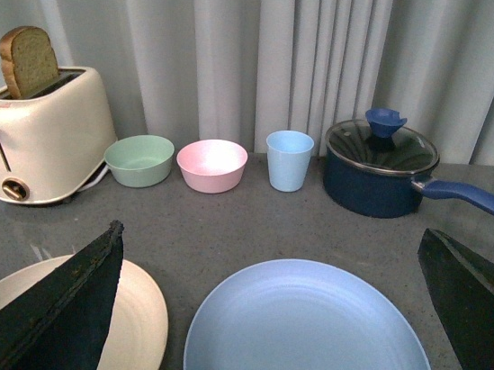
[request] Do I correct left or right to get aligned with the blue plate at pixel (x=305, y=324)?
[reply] right
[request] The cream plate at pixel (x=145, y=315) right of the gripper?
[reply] nope
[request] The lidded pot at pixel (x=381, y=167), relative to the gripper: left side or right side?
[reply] right
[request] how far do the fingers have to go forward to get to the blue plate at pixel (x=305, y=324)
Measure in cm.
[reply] about 16.3 centimetres
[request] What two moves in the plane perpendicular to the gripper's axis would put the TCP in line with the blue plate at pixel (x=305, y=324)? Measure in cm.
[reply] 6.2 centimetres right / 27.1 centimetres down
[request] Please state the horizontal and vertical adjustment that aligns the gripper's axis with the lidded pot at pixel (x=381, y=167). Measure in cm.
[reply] 18.6 centimetres right / 18.7 centimetres down
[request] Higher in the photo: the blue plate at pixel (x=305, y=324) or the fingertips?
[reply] the fingertips
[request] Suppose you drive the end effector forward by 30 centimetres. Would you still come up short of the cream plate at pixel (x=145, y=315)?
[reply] nope
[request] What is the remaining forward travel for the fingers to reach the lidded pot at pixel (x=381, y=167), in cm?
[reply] about 34.3 centimetres
